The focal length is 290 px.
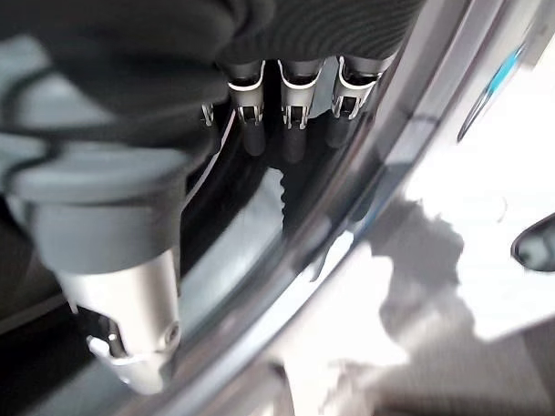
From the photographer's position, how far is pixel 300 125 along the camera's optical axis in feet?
0.468

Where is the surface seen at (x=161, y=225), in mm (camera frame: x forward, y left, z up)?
(65, 27, -4)

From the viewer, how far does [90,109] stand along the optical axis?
4.5cm

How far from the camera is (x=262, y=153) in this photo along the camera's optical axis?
0.170m

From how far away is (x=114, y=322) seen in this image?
7.0 cm

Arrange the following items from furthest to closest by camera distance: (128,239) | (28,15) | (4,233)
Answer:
(4,233)
(128,239)
(28,15)

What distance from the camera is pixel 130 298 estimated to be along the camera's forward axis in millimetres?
69

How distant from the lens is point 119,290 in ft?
0.219

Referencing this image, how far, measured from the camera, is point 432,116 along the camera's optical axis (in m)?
0.169

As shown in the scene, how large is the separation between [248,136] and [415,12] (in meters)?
0.091

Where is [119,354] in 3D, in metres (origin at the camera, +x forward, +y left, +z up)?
(0.075, 0.044, -0.041)

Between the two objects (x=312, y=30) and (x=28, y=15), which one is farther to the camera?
(x=312, y=30)

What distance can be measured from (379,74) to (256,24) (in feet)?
0.226

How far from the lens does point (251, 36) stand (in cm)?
7.1

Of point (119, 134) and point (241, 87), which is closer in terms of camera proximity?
point (119, 134)

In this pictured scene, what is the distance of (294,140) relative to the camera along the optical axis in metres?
0.151

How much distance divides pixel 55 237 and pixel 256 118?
0.346ft

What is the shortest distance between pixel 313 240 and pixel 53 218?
0.446 feet

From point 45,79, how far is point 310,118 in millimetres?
123

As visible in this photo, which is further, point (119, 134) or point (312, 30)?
point (312, 30)

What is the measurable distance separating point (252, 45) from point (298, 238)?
11.4 centimetres

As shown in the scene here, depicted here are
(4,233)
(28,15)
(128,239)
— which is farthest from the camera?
(4,233)

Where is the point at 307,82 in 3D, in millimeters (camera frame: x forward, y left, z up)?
(121, -12, 51)
